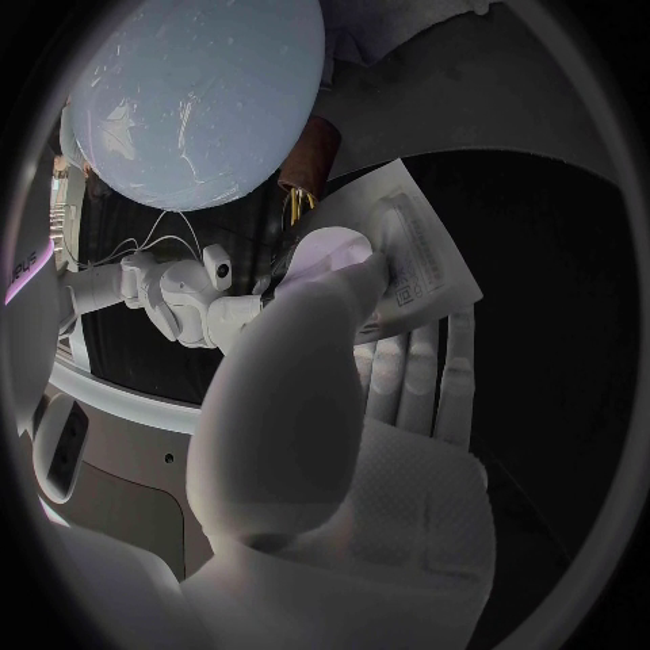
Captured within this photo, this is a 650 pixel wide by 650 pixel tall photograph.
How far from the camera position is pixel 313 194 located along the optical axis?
0.282 meters

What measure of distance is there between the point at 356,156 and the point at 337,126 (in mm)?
76

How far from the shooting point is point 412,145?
0.197 meters

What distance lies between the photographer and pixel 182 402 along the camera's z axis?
3.993ft

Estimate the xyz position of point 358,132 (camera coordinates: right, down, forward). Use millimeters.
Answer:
(50, -254, 233)

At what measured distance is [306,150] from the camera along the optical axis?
25.2cm

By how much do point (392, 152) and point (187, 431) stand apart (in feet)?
5.720

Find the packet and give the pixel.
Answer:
(412,256)

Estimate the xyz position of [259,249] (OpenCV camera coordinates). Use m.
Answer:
(-0.451, -0.403, 1.125)

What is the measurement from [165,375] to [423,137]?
1758 millimetres

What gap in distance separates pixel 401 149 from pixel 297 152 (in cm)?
17.0

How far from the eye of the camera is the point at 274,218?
1075 mm

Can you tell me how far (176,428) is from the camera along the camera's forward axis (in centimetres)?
106.7

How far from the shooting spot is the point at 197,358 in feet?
3.828

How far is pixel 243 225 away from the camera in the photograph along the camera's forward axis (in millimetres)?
1020
